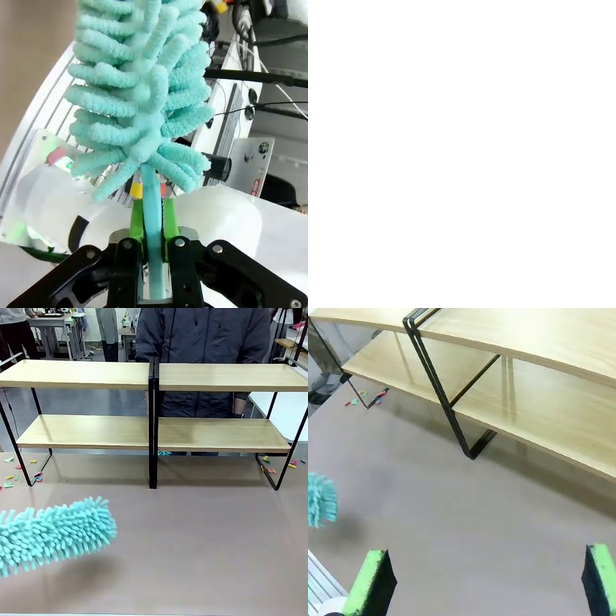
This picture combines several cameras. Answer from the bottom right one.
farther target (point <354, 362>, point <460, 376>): Point <354, 362>.
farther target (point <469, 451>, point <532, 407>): Point <469, 451>.
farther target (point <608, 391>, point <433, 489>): Point <433, 489>.
